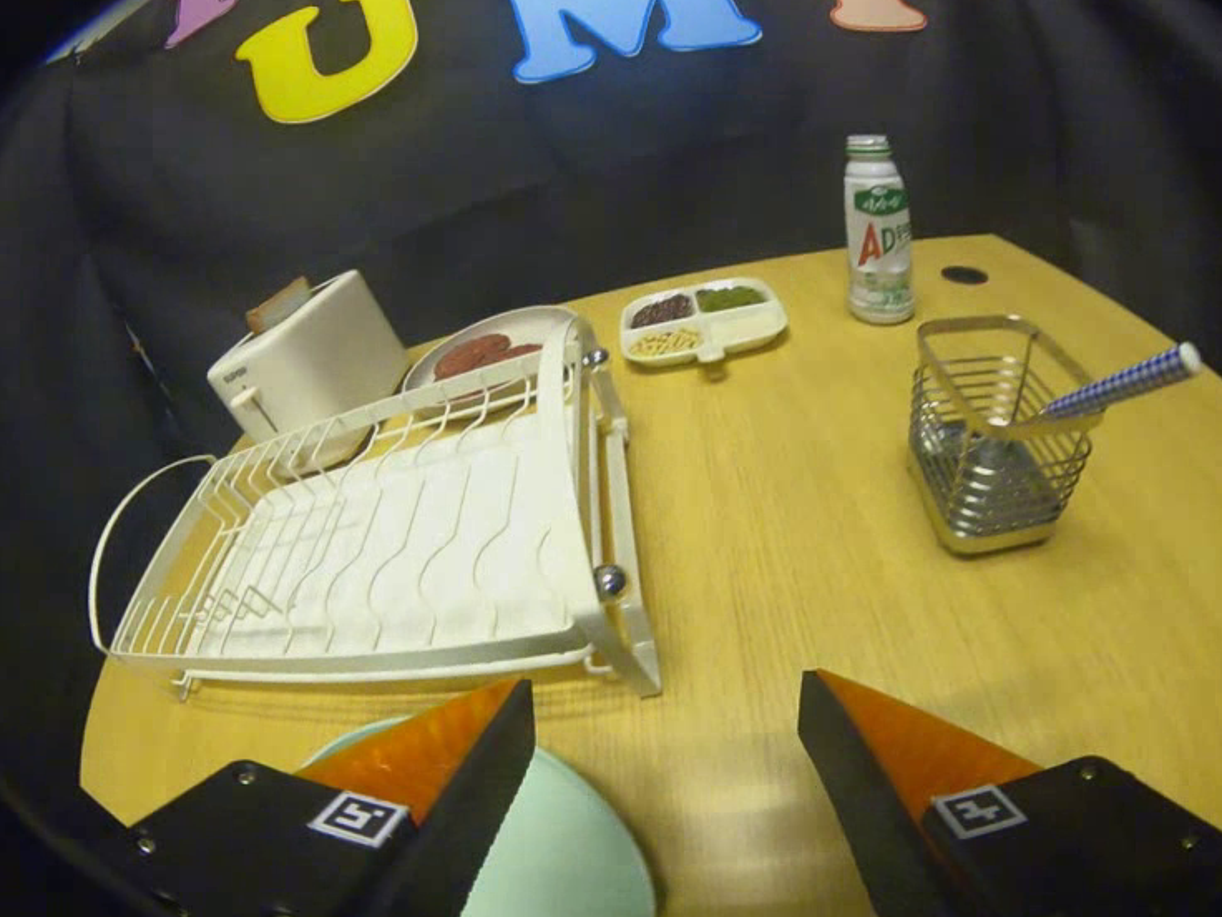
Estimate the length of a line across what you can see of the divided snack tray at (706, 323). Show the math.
True size ≈ 15.6 cm
Opposite edges: (621, 339), (784, 309)
Size in pixels = √((784 − 621)² + (339 − 309)²) = 166 px
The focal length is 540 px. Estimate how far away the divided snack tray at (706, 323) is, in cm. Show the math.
Distance from the camera = focal length × true size / size in pixels = 540 × 15.6 / 166 = 50.7 cm
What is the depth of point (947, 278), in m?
0.493
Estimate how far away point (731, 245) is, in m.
0.743
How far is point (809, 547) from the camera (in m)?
0.273
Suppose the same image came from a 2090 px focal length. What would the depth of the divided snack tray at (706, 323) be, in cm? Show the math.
Distance from the camera = focal length × true size / size in pixels = 2090 × 15.6 / 166 = 196.4 cm
